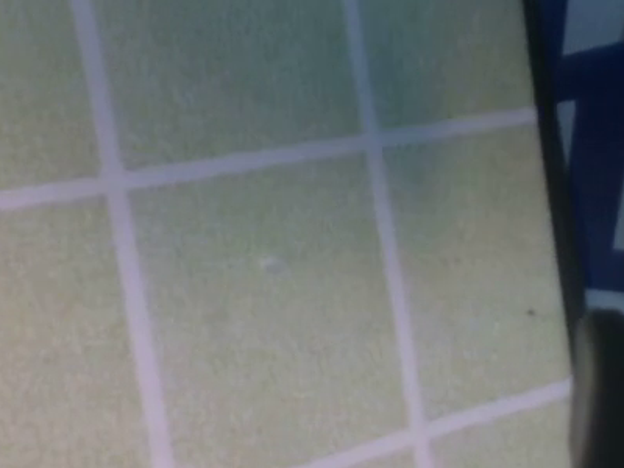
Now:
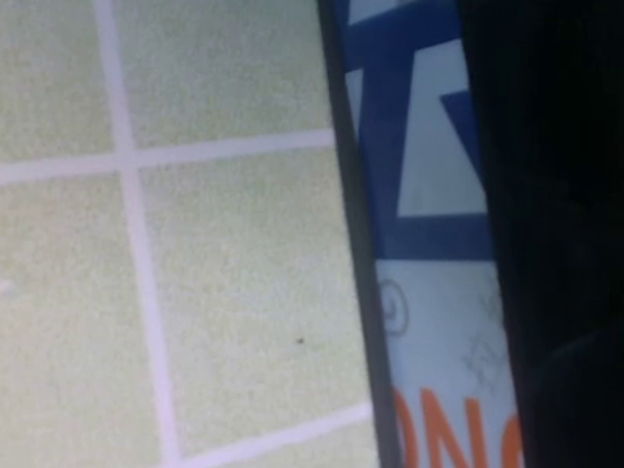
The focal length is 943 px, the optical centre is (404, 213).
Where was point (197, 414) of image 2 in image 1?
[438, 381]
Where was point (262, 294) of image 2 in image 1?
[495, 266]
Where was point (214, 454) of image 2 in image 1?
[454, 419]
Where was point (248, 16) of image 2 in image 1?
out of view
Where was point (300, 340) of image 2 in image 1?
[530, 311]
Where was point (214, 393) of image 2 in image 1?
[453, 362]
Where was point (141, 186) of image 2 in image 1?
[384, 166]
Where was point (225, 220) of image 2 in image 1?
[460, 196]
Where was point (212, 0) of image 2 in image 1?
out of view
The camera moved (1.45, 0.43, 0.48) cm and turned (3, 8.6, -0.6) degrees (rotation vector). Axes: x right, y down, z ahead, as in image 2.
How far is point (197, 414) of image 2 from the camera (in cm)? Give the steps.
In image 1: (438, 381)
Lens distortion: small
Corrected for the turn = (438, 381) rotated by (-3, -8.6, 0.6) degrees = (293, 433)
Disparity in x = 293 − 197 = 96 px
Pixels from centre = 293 − 404 = -111 px
Depth = (focal length × move right − pixels from centre × move ahead) ÷ disparity = (943 × 1.45 − (-111) × 0.48) ÷ 96 = (1367.35 − (-53.28)) ÷ 96 = 1420.63 ÷ 96 = 14.8 cm
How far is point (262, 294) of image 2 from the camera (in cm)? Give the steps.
In image 1: (495, 266)
Lens distortion: small
Corrected for the turn = (495, 266) rotated by (-3, -8.6, 0.6) degrees = (352, 316)
Disparity in x = 352 − 262 = 90 px
Pixels from centre = 352 − 404 = -52 px
Depth = (focal length × move right − pixels from centre × move ahead) ÷ disparity = (943 × 1.45 − (-52) × 0.48) ÷ 90 = (1367.35 − (-24.96)) ÷ 90 = 1392.31 ÷ 90 = 15.5 cm
